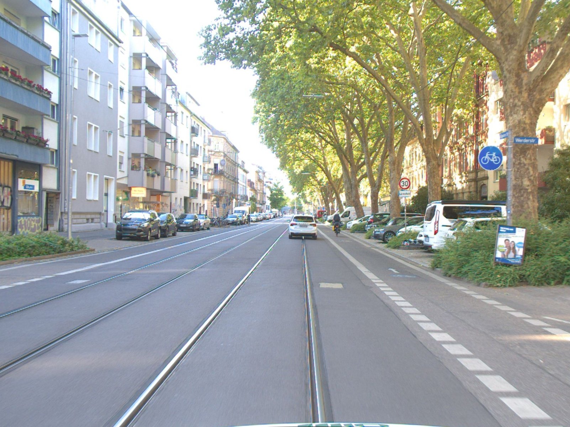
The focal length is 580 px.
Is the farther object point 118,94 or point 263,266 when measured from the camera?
point 118,94

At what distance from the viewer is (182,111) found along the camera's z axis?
72715 mm

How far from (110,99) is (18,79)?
53.9ft

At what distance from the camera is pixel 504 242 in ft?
44.9

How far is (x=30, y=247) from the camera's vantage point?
1992cm

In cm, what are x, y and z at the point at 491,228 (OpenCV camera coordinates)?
(568, 41, 1561)

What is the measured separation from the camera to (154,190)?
5819 cm

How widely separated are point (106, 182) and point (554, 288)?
39.5 m

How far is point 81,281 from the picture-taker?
502 inches

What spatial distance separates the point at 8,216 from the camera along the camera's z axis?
1193 inches

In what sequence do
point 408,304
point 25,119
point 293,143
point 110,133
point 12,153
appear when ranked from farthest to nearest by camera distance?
point 293,143
point 110,133
point 25,119
point 12,153
point 408,304

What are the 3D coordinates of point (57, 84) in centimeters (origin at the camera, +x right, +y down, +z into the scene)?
(-1392, -752, 3594)

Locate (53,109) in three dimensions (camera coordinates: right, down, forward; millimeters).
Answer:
(-14279, -6146, 36182)

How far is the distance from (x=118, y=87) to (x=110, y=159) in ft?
20.2

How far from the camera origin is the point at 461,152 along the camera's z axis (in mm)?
59473

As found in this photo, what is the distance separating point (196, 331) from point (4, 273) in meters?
9.25

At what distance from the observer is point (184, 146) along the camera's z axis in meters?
73.5

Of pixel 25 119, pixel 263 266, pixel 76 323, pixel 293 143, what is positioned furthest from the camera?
pixel 293 143

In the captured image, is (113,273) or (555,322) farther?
(113,273)

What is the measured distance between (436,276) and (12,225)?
79.4ft

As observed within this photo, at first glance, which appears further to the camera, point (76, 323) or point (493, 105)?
point (493, 105)

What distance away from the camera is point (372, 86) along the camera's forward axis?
131ft

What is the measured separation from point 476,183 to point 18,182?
40378mm
